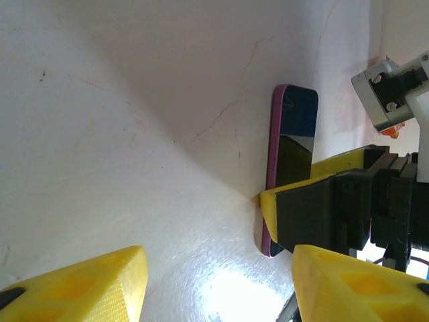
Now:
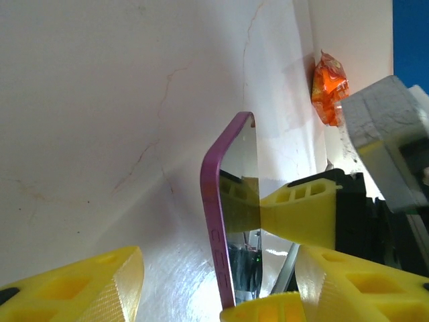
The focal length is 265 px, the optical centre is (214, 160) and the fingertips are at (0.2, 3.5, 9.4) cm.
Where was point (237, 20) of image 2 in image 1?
[320, 4]
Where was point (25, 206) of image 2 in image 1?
[128, 128]
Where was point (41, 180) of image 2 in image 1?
[144, 108]
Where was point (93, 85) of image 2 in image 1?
[197, 33]
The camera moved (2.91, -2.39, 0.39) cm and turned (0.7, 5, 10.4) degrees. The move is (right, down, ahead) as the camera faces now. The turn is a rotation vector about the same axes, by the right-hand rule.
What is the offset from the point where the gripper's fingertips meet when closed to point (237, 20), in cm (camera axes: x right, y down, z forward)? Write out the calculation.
In image 1: (320, 4)
Lens distortion: small
With the camera's turn undone = (320, 4) rotated by (-0.7, -5, -10.4) degrees = (265, -2)
Shift in x = 265 - 237 = 28 px
Pixels from centre = 265 - 214 = 51 px
Depth = (focal length * move right - pixels from centre * move ahead) / shift = (265 * 2.91 - 51 * 0.39) / 28 = (771.15 - 19.89) / 28 = 751.26 / 28 = 26.8 cm
Right of the camera = (x - centre x) * depth / focal length = (237 - 214) * 26.8 / 265 = 2.3 cm
Down from the camera = (y - centre y) * depth / focal length = (20 - 160) * 26.8 / 265 = -14.2 cm
Offset = (right, down, depth) - fingertips = (2.3, -14.2, 26.8) - (0.2, 3.5, 9.4) = (2.1, -17.7, 17.4) cm
Would the fingertips close on that exact spot? no
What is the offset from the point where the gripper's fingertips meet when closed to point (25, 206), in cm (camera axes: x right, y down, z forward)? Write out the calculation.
In image 1: (128, 128)
Lens distortion: small
With the camera's turn undone = (128, 128) rotated by (-0.7, -5, -10.4) degrees = (98, 149)
Shift in x = 98 - 25 = 73 px
Pixels from centre = 98 - 214 = -116 px
Depth = (focal length * move right - pixels from centre * move ahead) / shift = (265 * 2.91 - (-116) * 0.39) / 73 = (771.15 - (-45.24)) / 73 = 816.39 / 73 = 11.2 cm
Right of the camera = (x - centre x) * depth / focal length = (25 - 214) * 11.2 / 265 = -8.0 cm
Down from the camera = (y - centre y) * depth / focal length = (206 - 160) * 11.2 / 265 = 1.9 cm
Offset = (right, down, depth) - fingertips = (-8.0, 1.9, 11.2) - (0.2, 3.5, 9.4) = (-8.2, -1.6, 1.8) cm
Would the fingertips close on that exact spot? no
